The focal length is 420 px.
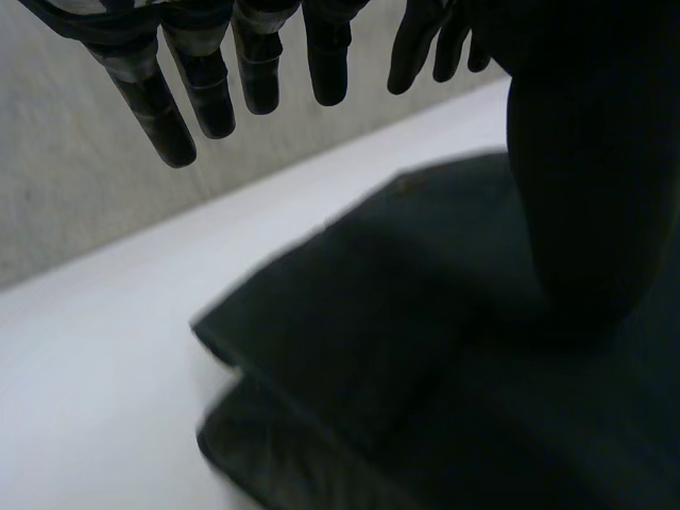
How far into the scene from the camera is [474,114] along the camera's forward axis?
2.057 feet

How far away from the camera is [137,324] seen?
0.333 m

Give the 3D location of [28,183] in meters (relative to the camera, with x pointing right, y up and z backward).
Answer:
(-0.401, 0.097, -0.530)

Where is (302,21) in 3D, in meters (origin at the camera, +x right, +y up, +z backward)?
(-0.059, 0.360, -0.629)

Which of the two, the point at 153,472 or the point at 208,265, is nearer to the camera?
the point at 153,472

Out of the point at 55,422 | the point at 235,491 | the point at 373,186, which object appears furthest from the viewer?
the point at 373,186

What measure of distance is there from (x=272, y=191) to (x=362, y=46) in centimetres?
30.9

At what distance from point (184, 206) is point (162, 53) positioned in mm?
210

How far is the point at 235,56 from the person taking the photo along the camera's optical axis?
59.5cm

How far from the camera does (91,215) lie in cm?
57.4

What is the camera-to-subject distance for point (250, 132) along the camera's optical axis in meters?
0.641

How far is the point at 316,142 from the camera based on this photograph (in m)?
0.696

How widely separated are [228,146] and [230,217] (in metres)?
0.162

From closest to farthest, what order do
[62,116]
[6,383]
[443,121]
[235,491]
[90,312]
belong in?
1. [235,491]
2. [6,383]
3. [90,312]
4. [62,116]
5. [443,121]

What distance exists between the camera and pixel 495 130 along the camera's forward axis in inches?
20.25

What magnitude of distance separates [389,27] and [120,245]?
55.0 cm

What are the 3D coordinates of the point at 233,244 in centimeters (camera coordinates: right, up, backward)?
(-11.1, 1.4, -43.2)

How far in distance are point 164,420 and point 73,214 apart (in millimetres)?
458

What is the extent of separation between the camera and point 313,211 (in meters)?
0.443

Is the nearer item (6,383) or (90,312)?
(6,383)

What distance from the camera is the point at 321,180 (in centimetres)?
55.0

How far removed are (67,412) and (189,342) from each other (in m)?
0.081
